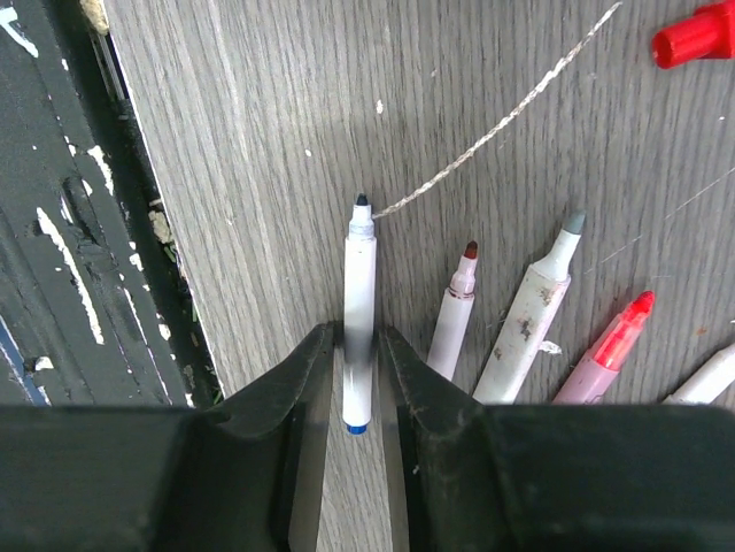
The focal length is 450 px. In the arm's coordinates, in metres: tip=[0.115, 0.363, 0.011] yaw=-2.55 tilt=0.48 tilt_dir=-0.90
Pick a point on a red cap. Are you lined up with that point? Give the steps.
Red cap: at (705, 35)
Where the gripper would land: (354, 335)
Gap right in the image ~ 0.079 m
Gap up in the image ~ 0.085 m
Image right, in the arm's axes = (cos(yaw), sin(yaw)) = (cos(-2.55), sin(-2.55)) = (-0.830, -0.558)
Image up, in the arm's axes = (-sin(yaw), cos(yaw)) = (0.558, -0.830)
Move = gap right * image right + gap up * image up = 0.079 * (-0.830, -0.558) + 0.085 * (0.558, -0.830) = (-0.018, -0.115) m
New position = tip + move = (0.115, 0.363) + (-0.018, -0.115) = (0.097, 0.248) m
Distance to move = sqrt((-0.018)**2 + (-0.115)**2) = 0.116 m
Lined up (within 0.02 m)? 0.116 >= 0.02, so no
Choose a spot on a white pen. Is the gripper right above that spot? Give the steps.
White pen: at (547, 281)
Where the gripper would land: (354, 335)
Gap right in the image ~ 0.056 m
Gap up in the image ~ 0.024 m
Image right, in the arm's axes = (cos(yaw), sin(yaw)) = (cos(-2.55), sin(-2.55)) = (-0.830, -0.558)
Image up, in the arm's axes = (-sin(yaw), cos(yaw)) = (0.558, -0.830)
Move = gap right * image right + gap up * image up = 0.056 * (-0.830, -0.558) + 0.024 * (0.558, -0.830) = (-0.033, -0.051) m
New position = tip + move = (0.115, 0.363) + (-0.033, -0.051) = (0.082, 0.312) m
Distance to move = sqrt((-0.033)**2 + (-0.051)**2) = 0.061 m
Lined up (within 0.02 m)? 0.061 >= 0.02, so no
